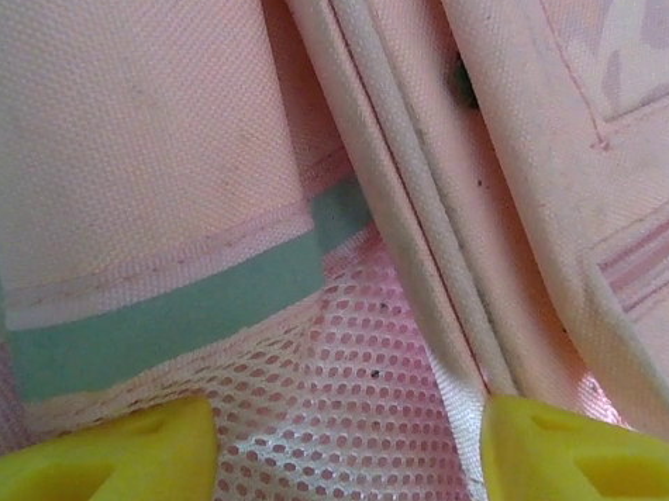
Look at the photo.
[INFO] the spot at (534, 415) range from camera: 0.08 meters
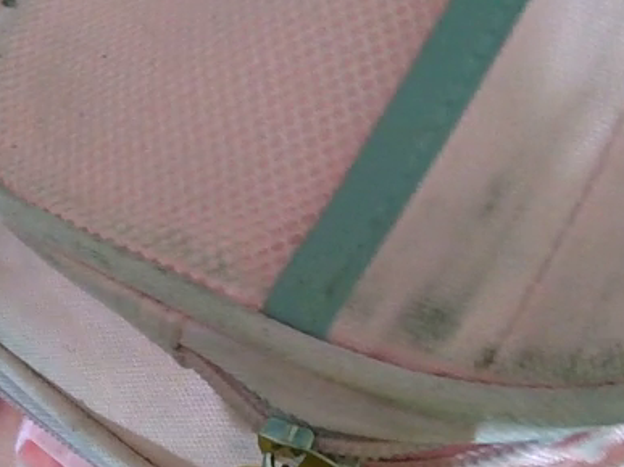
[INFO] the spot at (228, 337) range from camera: 0.09 meters
